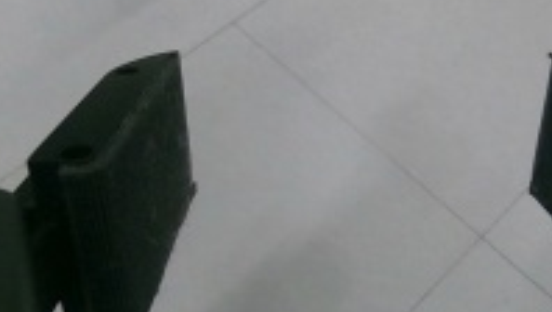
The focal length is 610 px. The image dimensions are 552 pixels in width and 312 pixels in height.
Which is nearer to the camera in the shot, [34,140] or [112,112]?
[112,112]

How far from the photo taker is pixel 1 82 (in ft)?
0.56

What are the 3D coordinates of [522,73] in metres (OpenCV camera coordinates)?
(0.069, -0.023, 0.164)

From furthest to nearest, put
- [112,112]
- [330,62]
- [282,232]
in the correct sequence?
[330,62], [282,232], [112,112]

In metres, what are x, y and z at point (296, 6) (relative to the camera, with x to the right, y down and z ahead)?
(0.007, -0.045, 0.181)

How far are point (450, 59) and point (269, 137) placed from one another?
0.186 feet

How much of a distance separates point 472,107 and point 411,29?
31mm

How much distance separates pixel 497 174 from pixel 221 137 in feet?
0.23

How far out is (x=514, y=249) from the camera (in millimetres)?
140

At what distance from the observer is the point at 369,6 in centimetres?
17.9

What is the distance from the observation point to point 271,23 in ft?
0.58

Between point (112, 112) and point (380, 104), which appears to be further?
point (380, 104)

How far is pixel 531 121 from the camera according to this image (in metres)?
0.16

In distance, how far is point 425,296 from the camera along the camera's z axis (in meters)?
0.14

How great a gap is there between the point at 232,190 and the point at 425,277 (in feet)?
0.17

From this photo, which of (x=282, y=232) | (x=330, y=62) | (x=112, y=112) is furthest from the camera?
(x=330, y=62)

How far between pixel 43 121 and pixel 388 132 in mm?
91

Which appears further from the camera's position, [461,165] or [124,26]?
[124,26]

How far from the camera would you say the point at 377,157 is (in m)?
0.15

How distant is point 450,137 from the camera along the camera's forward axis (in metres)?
0.16

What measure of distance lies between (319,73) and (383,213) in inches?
1.77

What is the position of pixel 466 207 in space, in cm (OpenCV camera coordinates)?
(4.7, 1.3, 14.5)

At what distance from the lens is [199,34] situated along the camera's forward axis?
17.7 cm
